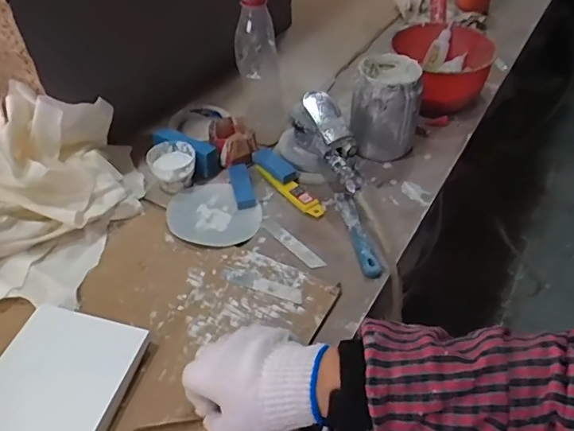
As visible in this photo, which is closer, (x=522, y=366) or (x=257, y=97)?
(x=522, y=366)

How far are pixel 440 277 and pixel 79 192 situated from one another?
2.099 metres

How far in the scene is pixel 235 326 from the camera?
0.506 metres

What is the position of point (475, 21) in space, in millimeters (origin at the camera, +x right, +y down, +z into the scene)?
(405, -415, 1045)

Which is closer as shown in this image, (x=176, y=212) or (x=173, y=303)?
(x=173, y=303)

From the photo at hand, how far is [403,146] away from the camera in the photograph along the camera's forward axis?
0.705m

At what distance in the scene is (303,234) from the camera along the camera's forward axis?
60.3 cm

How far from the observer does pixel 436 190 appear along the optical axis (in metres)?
0.660

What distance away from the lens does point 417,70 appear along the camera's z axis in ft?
2.184

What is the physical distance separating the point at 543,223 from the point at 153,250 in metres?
1.667

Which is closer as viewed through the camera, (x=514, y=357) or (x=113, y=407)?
(x=514, y=357)

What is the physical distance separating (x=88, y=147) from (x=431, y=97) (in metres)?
0.521

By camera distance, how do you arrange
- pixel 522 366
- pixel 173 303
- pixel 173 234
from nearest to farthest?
pixel 522 366
pixel 173 303
pixel 173 234

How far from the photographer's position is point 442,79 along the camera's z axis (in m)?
0.749

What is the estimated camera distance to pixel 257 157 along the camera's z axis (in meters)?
0.677

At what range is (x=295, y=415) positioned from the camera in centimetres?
35.5

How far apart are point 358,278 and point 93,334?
0.281m

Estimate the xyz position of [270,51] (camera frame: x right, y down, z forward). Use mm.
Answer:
(-21, -214, 634)

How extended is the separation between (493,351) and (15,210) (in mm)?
515

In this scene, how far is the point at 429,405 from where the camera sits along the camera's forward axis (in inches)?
13.29

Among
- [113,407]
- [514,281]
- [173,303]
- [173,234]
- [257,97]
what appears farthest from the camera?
[514,281]

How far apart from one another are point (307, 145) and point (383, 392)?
0.399m

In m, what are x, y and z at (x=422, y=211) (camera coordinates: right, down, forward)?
(0.177, -0.005, 0.636)
